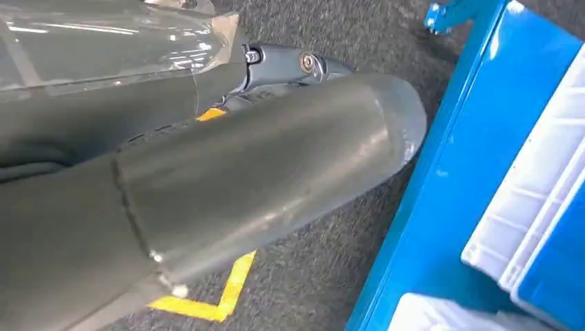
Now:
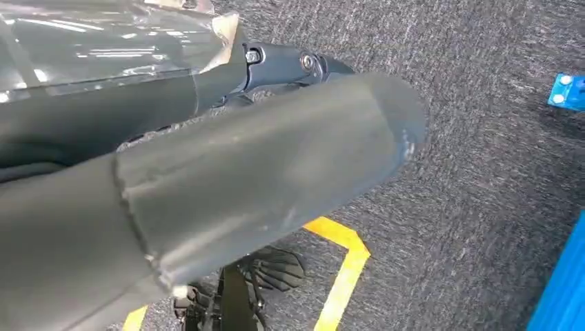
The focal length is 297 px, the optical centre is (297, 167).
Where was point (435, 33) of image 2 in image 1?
out of view
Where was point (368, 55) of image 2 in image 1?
out of view
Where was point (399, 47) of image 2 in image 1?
out of view
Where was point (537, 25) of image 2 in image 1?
out of view
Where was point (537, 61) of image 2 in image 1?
out of view
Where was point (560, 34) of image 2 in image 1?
out of view
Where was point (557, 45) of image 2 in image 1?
out of view
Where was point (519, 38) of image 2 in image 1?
out of view
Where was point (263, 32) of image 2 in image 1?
out of view
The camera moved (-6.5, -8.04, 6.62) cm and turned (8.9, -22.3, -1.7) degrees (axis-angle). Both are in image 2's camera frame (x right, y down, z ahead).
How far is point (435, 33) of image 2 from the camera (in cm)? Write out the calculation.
Same point in image 1: out of view, so can't triangulate
Depth by eye ~ 19.6 cm
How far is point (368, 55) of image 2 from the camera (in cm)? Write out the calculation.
Same point in image 1: out of view, so can't triangulate
Depth by eye ~ 20.3 cm
